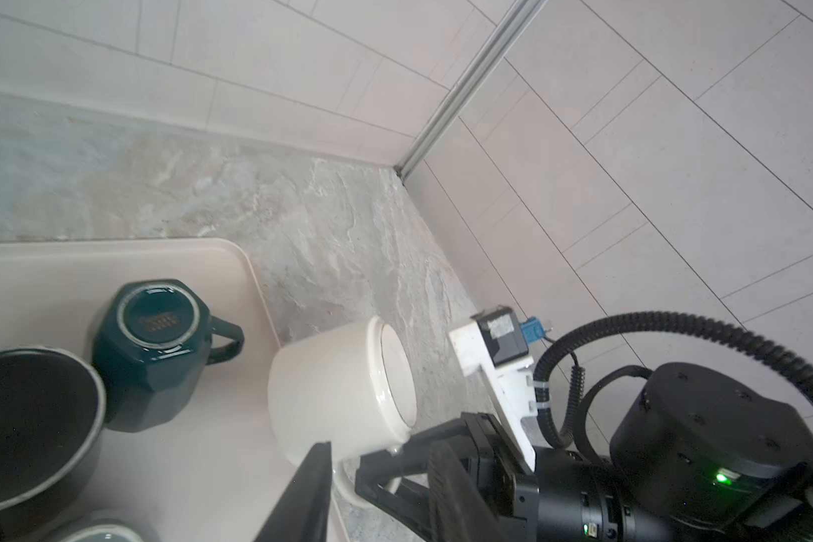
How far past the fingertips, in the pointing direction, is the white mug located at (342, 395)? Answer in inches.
3.4 inches.
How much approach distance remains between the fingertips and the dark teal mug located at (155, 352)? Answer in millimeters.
102 millimeters.
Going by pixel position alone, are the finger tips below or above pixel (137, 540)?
Above.
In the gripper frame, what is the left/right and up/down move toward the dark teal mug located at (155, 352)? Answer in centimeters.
14.3 centimeters left and 5.5 centimeters down.
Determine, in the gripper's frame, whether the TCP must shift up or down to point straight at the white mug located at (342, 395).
Down.
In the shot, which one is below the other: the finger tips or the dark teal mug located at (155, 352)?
The finger tips.
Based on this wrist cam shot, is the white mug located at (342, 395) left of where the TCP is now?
Yes.
